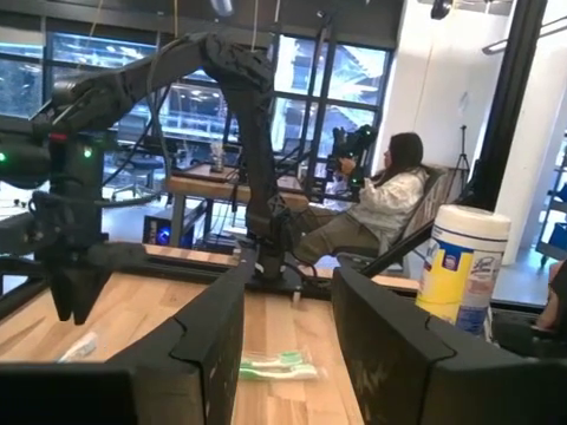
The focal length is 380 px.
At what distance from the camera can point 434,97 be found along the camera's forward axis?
4.503 m

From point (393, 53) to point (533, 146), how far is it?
179.9 cm

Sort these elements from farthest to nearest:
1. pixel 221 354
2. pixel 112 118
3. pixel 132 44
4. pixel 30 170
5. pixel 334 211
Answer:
pixel 132 44 → pixel 334 211 → pixel 112 118 → pixel 30 170 → pixel 221 354

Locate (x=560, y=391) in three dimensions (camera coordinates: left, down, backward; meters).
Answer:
(-0.027, 0.018, -0.039)

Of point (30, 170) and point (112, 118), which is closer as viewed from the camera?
point (30, 170)

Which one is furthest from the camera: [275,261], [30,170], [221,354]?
[275,261]

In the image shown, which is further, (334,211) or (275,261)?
(334,211)

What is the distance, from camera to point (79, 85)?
39.5 cm

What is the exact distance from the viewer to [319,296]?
28.65 inches

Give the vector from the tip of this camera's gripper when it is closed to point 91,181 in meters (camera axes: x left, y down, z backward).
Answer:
(0.215, -0.055, -0.298)

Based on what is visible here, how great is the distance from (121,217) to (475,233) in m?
3.943

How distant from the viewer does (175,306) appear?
608 millimetres

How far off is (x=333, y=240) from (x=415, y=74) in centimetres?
298.6

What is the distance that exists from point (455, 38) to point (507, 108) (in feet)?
14.495

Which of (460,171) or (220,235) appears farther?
(460,171)

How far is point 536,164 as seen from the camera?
4189 millimetres

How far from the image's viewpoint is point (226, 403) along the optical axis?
3.02 inches

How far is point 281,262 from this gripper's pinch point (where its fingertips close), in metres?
0.622

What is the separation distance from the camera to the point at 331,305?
2.337ft

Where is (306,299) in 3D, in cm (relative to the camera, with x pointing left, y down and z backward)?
(-4.1, 16.3, -71.9)

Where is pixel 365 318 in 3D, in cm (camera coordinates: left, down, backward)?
(-1.8, 2.3, -8.4)

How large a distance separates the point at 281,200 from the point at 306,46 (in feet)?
13.751

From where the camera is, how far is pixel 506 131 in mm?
670

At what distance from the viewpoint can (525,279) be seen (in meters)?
3.835

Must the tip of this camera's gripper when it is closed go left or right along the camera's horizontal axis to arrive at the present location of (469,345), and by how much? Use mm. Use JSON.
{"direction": "right", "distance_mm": 28}

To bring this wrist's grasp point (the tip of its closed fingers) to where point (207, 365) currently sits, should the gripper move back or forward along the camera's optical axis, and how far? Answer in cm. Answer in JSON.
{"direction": "back", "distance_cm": 5.1}

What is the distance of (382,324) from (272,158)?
592 mm
